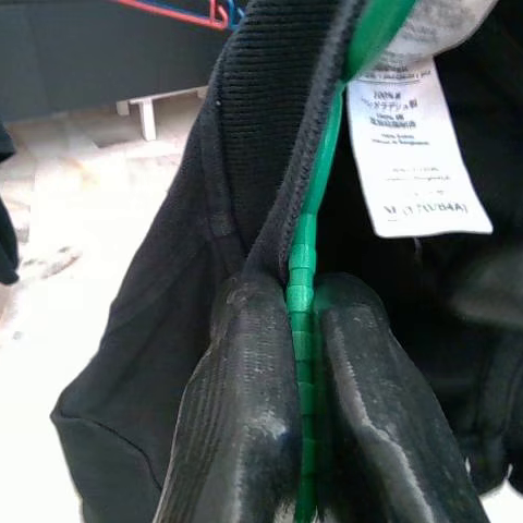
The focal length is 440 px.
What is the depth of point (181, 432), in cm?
6.1
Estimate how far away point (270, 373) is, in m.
0.060
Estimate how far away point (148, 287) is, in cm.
13.4
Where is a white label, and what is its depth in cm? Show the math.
Position in the image: (415, 180)
Endpoints: (377, 70), (435, 233)
Size in the image = sqrt((435 - 377)^2 + (233 - 70)^2) = 173 px
Actual size: about 4.8 cm
Distance = focal length * actual size / size in the image = 440 * 4.8 / 173 = 12.2 cm
